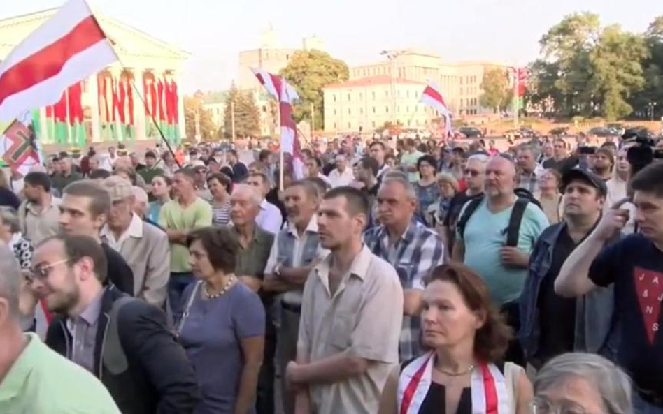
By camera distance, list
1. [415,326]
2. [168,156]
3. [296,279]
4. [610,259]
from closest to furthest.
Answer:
[610,259] < [415,326] < [296,279] < [168,156]

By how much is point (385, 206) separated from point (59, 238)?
225 centimetres

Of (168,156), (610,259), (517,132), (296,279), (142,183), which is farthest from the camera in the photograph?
(517,132)

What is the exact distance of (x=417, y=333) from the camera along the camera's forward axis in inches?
183

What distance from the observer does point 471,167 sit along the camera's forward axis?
768 centimetres

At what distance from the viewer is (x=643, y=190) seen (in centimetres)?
356

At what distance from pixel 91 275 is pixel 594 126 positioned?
7579 cm

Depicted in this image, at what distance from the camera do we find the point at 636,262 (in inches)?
147

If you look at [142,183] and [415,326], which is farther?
[142,183]

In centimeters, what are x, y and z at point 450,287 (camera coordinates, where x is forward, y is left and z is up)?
(318, -43, -29)

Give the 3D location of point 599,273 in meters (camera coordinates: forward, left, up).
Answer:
(3.93, -1.18, -0.29)

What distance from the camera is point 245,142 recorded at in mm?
70000

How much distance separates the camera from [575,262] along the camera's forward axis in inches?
162

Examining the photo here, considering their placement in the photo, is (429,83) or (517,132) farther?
(517,132)

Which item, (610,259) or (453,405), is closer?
(453,405)

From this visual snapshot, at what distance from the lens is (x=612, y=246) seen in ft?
12.8

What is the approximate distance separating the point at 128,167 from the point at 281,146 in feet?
6.30

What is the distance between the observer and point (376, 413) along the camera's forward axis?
13.0ft

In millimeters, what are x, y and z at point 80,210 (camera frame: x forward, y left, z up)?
(4699, 1329, -18)

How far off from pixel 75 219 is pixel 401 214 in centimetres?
186

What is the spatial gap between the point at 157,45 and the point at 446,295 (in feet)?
253

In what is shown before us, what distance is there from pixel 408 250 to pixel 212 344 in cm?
133

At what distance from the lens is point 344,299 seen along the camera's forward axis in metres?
3.99
